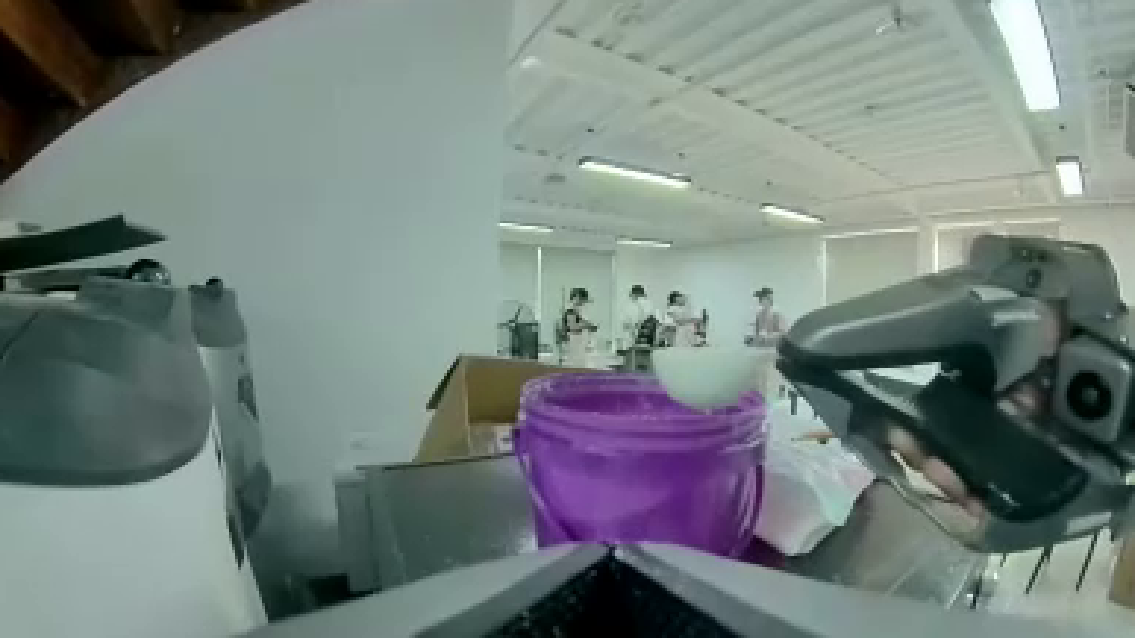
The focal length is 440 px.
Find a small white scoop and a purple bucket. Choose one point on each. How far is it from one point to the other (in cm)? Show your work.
Small white scoop: at (698, 374), depth ≈ 17.0 cm
Purple bucket: at (618, 463), depth ≈ 22.1 cm
Offset across the image ≈ 5.9 cm
Depth offset = 22.1 - 17.0 = 5.1 cm
Straight-line distance = √(offset across the image² + depth offset²) = √(5.9² + 5.1²) = 7.8 cm
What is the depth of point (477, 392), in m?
1.046
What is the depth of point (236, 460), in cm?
75.5
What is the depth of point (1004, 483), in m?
0.114
